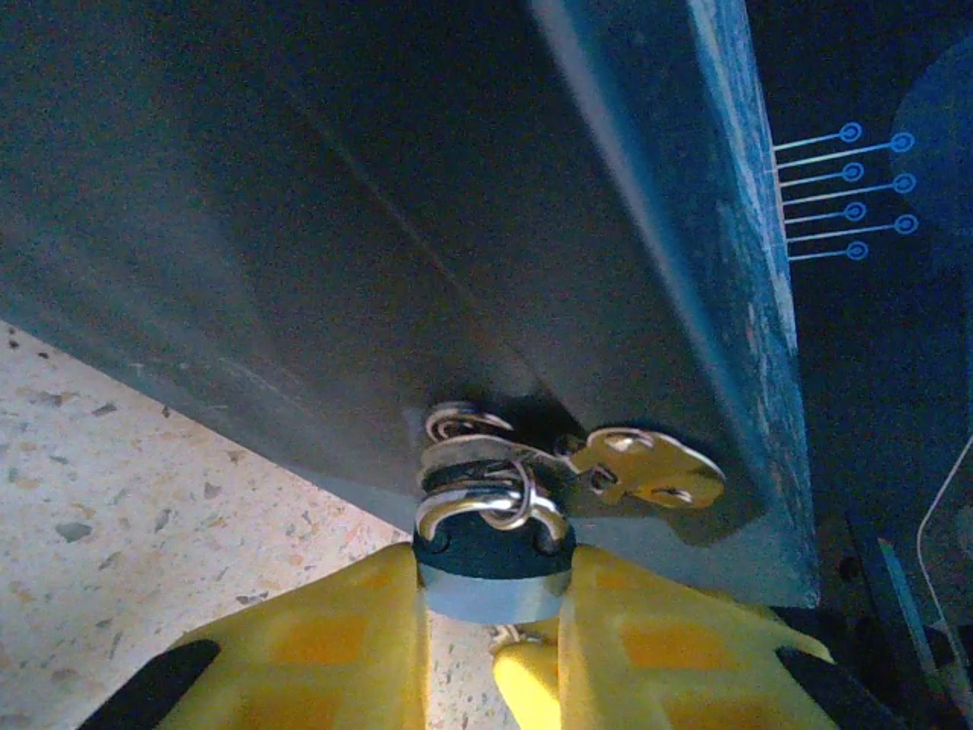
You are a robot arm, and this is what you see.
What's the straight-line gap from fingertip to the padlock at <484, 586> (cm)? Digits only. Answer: 1.3
